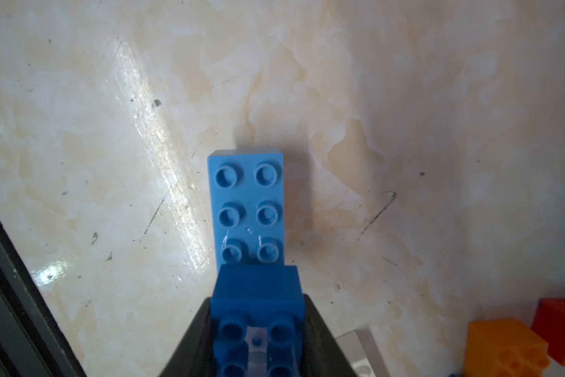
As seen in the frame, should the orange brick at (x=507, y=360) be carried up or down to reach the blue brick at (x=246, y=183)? Up.
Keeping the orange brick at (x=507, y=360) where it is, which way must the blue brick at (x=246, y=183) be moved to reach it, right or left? Right.
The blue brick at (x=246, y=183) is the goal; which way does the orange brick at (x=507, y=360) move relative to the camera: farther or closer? Closer.
